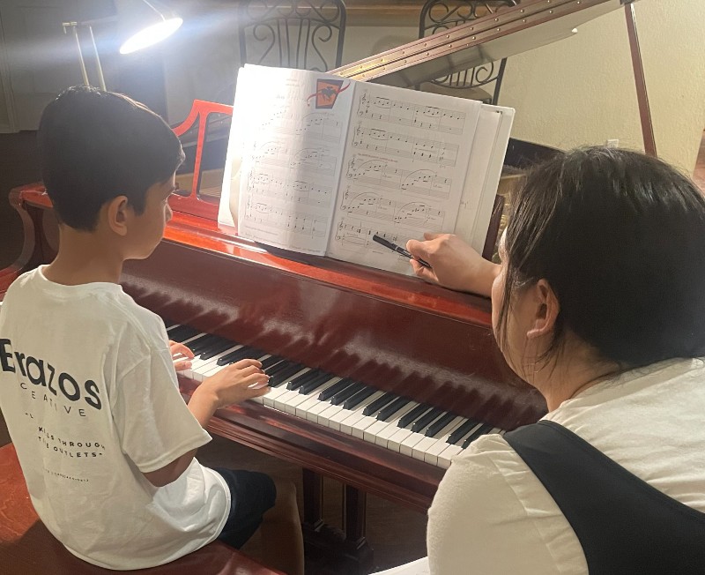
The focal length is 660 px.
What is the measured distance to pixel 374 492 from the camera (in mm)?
1396

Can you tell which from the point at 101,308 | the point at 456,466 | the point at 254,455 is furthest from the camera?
the point at 254,455

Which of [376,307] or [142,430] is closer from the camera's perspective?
[142,430]

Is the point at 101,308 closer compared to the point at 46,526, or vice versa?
the point at 101,308

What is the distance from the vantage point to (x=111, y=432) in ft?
3.81

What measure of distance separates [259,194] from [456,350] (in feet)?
2.05

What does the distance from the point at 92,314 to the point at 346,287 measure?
548mm

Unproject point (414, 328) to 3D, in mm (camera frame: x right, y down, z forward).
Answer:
(134, 89, 1430)

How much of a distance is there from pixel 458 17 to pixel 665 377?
168 inches

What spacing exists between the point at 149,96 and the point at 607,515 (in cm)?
481

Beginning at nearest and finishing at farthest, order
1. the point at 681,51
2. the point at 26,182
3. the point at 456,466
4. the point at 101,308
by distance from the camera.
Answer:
1. the point at 456,466
2. the point at 101,308
3. the point at 681,51
4. the point at 26,182

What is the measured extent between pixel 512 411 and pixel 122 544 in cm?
82

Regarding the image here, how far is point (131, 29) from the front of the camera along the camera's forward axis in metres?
4.61

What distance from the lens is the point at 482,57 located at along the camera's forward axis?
2172 millimetres

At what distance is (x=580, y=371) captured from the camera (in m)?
0.82

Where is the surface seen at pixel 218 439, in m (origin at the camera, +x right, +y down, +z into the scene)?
(-0.56, 0.63, 2.76)

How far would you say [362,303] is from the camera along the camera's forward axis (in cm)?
147

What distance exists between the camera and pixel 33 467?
4.25 feet

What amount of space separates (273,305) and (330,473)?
1.41 ft

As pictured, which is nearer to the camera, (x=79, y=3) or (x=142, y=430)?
(x=142, y=430)

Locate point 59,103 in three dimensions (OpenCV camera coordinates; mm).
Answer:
(-513, -321, 1157)

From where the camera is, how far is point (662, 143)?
170 inches

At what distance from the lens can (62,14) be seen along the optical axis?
6.73 metres
